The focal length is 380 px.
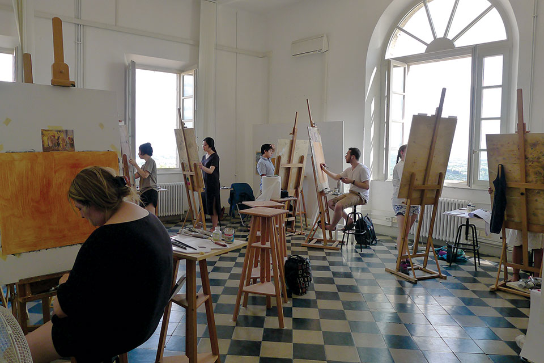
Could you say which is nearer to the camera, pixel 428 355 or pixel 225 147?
pixel 428 355

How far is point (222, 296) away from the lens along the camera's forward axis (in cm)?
346

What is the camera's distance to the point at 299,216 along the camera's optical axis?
687 cm

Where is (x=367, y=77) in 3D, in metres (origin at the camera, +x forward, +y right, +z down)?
(6.10, 1.54, -1.67)

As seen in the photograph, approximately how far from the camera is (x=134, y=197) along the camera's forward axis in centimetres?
184

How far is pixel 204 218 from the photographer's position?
5406mm

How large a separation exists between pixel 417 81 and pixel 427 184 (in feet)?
8.61

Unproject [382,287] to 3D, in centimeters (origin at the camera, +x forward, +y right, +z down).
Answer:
(373, 109, 105)

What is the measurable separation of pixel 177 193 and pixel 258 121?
2321 millimetres

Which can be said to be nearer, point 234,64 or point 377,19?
point 377,19

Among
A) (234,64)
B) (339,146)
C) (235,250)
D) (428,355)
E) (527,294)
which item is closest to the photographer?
(428,355)

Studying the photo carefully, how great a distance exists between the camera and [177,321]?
9.82ft

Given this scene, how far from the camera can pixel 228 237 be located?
2.33m

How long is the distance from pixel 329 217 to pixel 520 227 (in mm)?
2508

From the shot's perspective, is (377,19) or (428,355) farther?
(377,19)

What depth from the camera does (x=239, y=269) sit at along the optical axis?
4.27 m

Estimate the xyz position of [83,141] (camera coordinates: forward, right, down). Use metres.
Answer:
(2.33, -1.16, -0.25)

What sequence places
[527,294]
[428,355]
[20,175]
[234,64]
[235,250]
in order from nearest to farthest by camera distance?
[20,175], [428,355], [527,294], [235,250], [234,64]

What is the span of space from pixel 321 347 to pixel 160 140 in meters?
5.31

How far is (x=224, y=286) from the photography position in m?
3.72

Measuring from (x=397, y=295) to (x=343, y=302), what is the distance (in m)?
0.56

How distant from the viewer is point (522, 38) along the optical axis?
4492 millimetres

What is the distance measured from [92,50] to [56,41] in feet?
13.3
